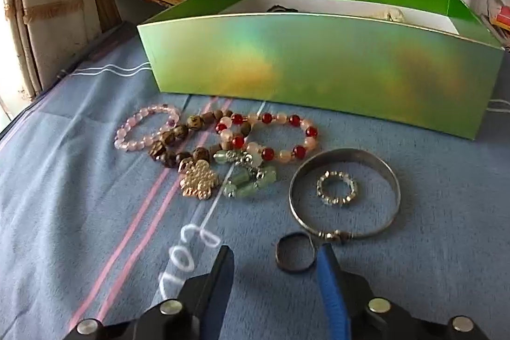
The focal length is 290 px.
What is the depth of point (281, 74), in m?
0.19
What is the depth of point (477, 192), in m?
0.14
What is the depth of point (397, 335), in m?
0.06
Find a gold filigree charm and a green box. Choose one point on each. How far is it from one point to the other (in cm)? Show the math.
Gold filigree charm: at (198, 183), depth: about 16.0 cm
Green box: at (428, 70), depth: about 14.6 cm
Gap across the image: about 15.2 cm
Depth gap = 16.0 - 14.6 = 1.4 cm
Total distance = sqrt(gap across the image^2 + depth gap^2) = sqrt(15.2^2 + 1.4^2) = 15.3 cm
